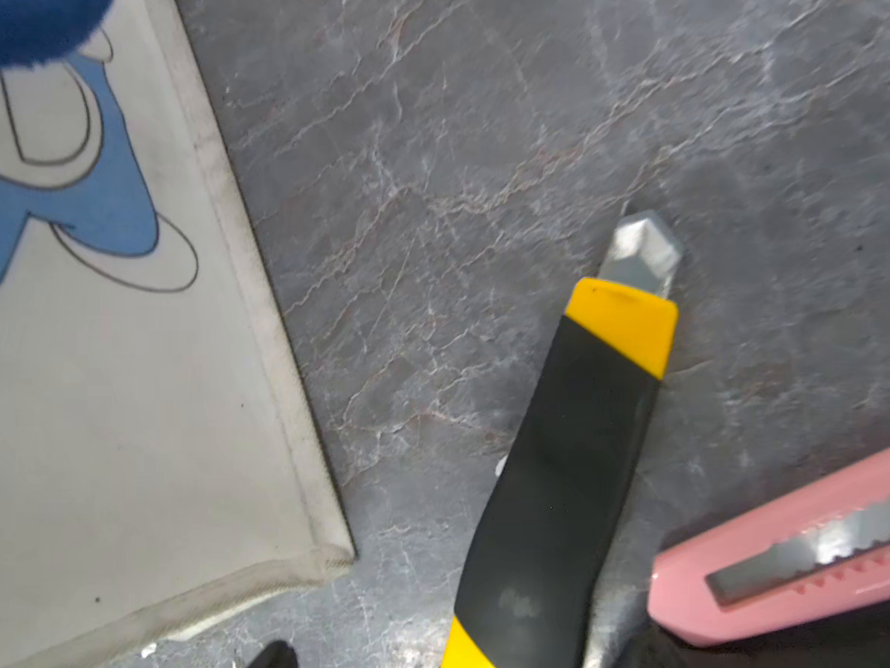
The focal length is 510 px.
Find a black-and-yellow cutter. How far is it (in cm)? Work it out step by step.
Pixel: (555, 504)
Edges: (493, 492), (615, 526)
Apparent span = √((615 − 493)² + (526 − 492)²) = 127 px
True span ≈ 3.5 cm
Distance = focal length × true span ÷ apparent span = 510 × 3.5 ÷ 127 = 14.1 cm
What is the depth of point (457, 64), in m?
0.166
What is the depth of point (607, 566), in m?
0.147
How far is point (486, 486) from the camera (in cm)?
16.0
